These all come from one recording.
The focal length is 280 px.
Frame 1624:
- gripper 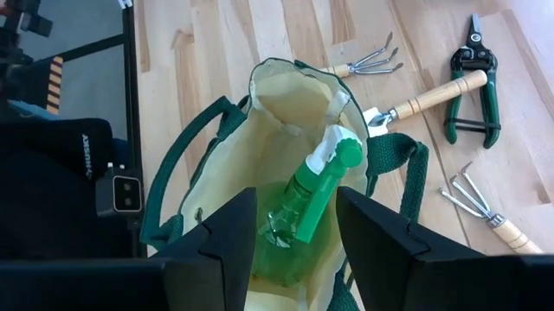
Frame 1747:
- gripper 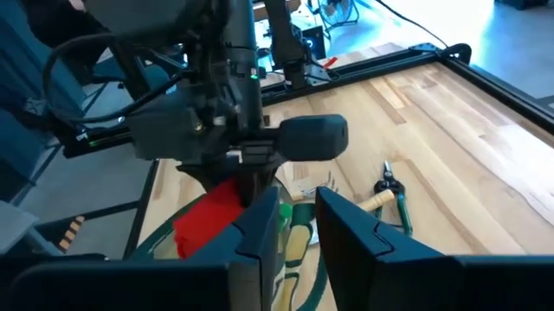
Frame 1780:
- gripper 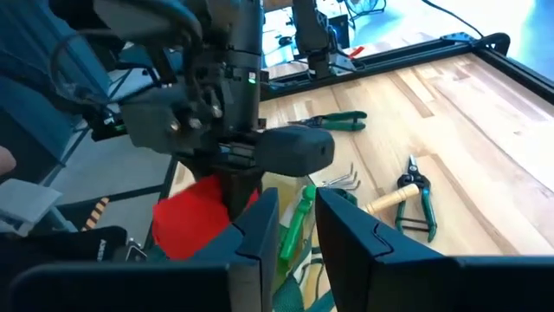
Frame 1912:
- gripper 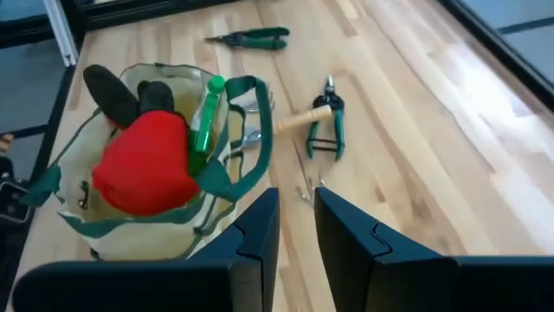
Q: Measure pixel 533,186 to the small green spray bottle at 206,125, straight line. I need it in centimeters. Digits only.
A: 38.9
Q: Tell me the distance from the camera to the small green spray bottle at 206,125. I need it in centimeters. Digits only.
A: 26.5
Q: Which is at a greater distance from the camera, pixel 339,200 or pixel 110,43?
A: pixel 110,43
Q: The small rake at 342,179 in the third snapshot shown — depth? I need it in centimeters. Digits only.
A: 48.3
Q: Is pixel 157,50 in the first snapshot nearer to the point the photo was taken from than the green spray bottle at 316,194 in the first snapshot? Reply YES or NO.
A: NO.
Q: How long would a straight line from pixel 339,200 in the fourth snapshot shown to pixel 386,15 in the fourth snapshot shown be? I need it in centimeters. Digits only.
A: 57.5
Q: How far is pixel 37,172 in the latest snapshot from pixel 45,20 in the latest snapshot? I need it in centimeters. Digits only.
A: 41.5
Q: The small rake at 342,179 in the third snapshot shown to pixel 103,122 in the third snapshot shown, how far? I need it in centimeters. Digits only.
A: 64.4
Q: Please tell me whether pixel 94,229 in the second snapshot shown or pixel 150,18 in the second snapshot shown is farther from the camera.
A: pixel 94,229 in the second snapshot shown
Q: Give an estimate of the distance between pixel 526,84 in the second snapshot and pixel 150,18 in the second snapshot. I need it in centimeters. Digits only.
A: 250.1
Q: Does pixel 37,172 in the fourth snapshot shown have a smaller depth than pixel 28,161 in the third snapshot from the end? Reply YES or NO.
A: YES.
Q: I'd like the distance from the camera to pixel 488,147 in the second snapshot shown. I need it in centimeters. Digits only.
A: 47.7
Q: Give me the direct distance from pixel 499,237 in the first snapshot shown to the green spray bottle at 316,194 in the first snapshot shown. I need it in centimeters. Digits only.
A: 23.1
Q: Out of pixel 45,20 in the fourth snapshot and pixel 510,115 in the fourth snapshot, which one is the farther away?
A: pixel 45,20 in the fourth snapshot
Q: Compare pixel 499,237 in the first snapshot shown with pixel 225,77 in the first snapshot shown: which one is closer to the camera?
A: pixel 499,237 in the first snapshot shown
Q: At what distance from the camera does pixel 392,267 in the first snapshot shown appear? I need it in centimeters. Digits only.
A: 6.6
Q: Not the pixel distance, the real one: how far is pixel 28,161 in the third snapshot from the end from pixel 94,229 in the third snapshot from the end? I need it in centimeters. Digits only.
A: 117.0
